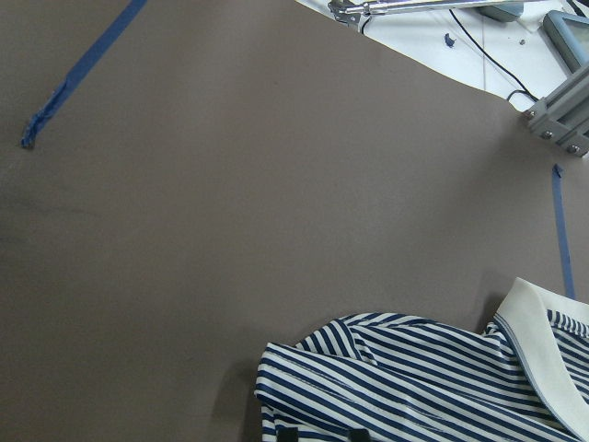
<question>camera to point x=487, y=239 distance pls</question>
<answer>It's 337 millimetres away.</answer>
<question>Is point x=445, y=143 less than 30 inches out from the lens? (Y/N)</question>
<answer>Y.</answer>
